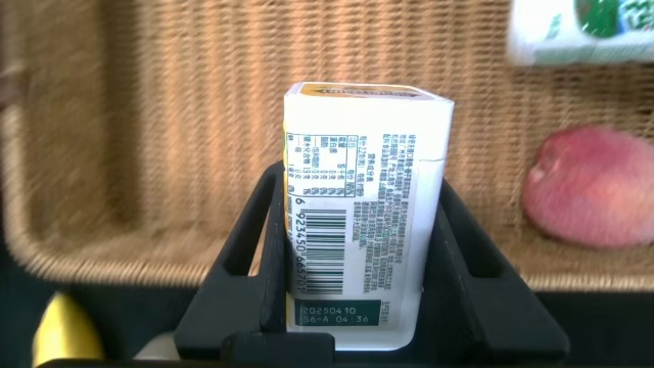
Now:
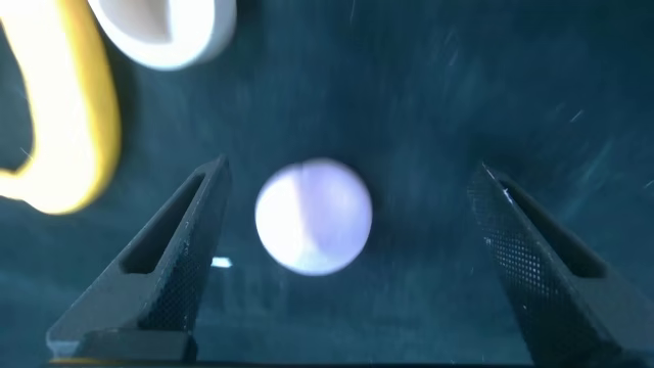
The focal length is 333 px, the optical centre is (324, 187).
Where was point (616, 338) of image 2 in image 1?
on the gripper
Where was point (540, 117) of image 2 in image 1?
out of view
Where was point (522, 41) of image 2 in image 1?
out of view
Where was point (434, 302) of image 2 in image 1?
out of view
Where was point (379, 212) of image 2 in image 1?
out of view
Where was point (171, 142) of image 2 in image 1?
out of view
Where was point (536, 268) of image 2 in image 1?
on the gripper
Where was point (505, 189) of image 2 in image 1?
on the gripper
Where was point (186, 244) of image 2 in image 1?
on the gripper
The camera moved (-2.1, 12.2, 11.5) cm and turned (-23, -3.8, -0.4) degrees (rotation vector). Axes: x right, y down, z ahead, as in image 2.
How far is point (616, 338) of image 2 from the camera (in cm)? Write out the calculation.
In image 1: it moves with the camera, so can't triangulate
Depth ≈ 6.4 cm
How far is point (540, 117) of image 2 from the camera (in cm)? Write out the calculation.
In image 1: out of view, so can't triangulate
Depth ≈ 18.8 cm
